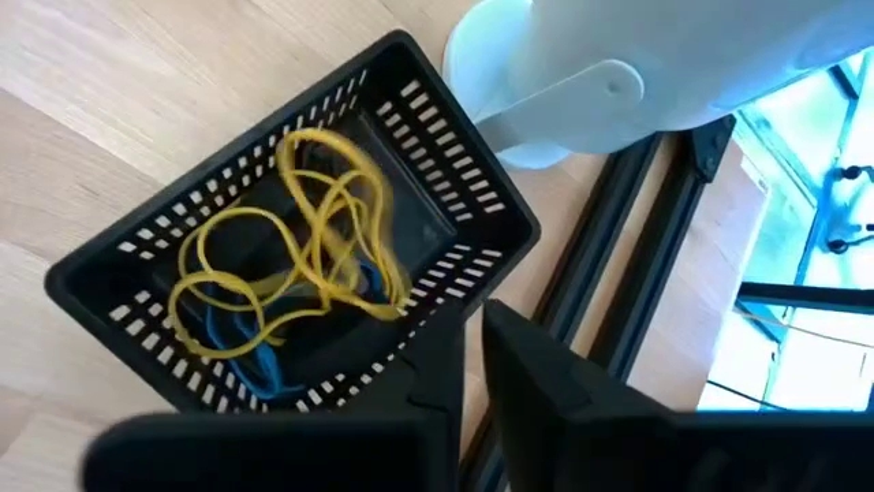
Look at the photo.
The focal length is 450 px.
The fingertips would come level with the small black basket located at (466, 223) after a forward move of 133 millimeters.
